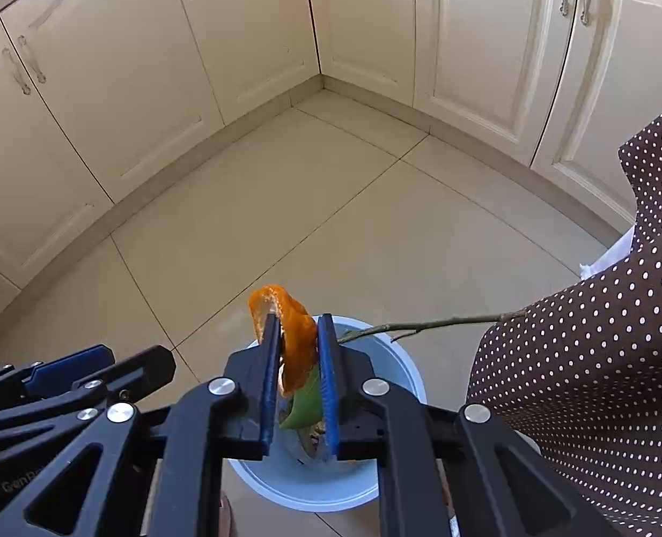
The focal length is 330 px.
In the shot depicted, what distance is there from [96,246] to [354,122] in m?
0.94

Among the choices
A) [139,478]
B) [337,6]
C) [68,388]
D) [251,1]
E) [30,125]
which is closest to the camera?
[139,478]

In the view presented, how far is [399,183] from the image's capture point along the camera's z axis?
0.88 meters

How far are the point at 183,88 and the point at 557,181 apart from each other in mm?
1054

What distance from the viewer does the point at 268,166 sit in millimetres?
952

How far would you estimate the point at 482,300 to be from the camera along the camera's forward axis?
68.4cm

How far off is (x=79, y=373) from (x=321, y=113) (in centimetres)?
112.5

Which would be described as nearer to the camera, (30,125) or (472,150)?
(30,125)

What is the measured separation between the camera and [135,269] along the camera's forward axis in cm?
79.3

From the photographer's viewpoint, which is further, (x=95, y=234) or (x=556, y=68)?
(x=95, y=234)

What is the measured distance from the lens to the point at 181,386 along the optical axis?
62.9cm

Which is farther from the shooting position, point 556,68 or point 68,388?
point 556,68

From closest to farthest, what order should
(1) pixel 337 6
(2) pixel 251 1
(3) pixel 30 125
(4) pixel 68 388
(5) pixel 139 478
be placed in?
(5) pixel 139 478 → (4) pixel 68 388 → (3) pixel 30 125 → (2) pixel 251 1 → (1) pixel 337 6

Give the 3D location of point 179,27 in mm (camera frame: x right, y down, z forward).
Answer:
(-378, -621, 620)

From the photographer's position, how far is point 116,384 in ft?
0.33

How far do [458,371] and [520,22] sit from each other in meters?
0.76

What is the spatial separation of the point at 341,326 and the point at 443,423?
341 millimetres

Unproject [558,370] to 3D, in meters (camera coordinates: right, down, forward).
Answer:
(0.177, 0.082, 0.204)

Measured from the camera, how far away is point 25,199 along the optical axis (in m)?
0.57

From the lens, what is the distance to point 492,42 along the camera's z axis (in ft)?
1.90

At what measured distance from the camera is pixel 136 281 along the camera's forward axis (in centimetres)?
77.4

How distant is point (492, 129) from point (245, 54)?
0.75 metres

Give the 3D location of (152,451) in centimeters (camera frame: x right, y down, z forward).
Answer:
(-3.9, 4.3, 6.0)
